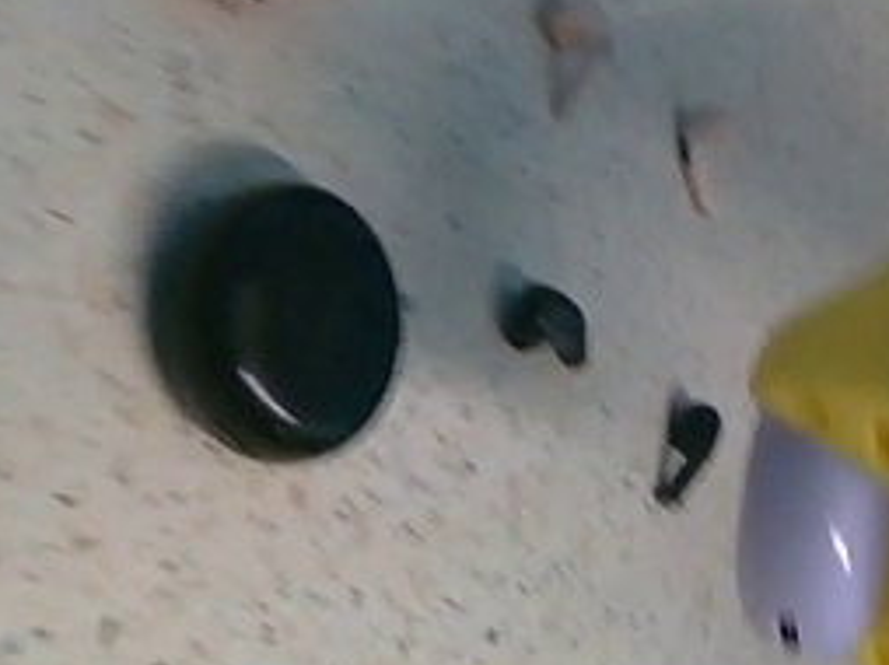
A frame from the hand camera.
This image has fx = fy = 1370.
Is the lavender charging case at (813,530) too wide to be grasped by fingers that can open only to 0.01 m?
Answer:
Yes
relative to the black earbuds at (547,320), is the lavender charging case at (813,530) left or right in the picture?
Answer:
Right
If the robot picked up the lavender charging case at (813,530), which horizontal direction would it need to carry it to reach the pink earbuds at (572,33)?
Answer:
Left
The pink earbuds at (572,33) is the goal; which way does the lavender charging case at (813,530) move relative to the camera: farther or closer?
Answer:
Farther
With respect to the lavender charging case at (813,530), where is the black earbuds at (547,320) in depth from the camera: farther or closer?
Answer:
Farther
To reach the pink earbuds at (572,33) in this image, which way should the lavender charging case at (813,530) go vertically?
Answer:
Up
